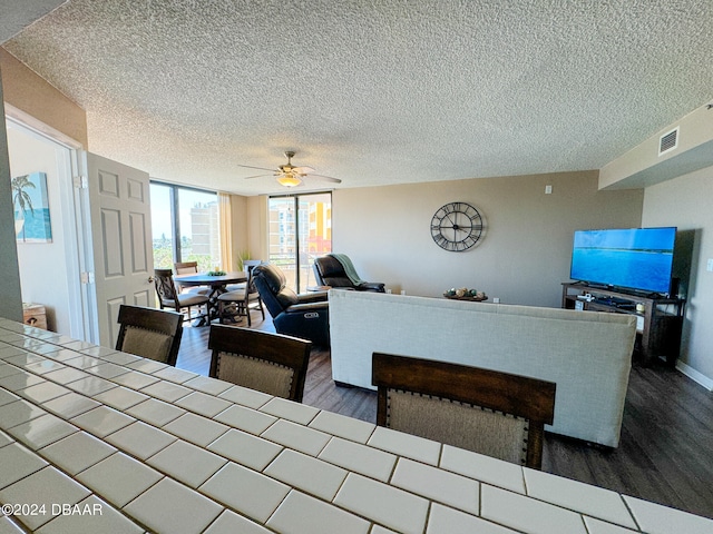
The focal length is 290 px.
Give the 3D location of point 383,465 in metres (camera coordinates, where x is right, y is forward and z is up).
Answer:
(0.05, 0.55, -0.37)

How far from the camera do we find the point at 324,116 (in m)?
2.59

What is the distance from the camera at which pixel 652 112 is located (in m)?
2.42

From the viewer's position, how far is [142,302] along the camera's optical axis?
9.44 feet

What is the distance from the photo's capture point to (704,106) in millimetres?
2211

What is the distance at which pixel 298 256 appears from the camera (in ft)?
21.4

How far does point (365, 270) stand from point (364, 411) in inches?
151

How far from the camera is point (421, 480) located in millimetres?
511

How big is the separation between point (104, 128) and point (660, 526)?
13.5ft

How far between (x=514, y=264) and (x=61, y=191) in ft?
18.3

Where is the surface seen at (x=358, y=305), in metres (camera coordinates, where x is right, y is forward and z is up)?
(0.01, 2.31, -0.30)

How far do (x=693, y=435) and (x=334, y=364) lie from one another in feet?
8.27

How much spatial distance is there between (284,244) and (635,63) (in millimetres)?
5908

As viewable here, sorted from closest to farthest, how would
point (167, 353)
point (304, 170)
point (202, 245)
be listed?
point (167, 353)
point (304, 170)
point (202, 245)

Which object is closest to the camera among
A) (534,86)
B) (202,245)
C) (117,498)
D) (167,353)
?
(117,498)

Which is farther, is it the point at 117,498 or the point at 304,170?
the point at 304,170

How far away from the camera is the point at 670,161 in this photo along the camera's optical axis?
2795 millimetres

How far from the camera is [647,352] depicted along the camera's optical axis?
304cm

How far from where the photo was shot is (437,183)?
5219 millimetres

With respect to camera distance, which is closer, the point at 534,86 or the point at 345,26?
the point at 345,26

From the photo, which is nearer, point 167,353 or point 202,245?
point 167,353

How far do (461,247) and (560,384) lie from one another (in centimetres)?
355

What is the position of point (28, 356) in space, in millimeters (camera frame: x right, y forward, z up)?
(-1078, 960, -295)
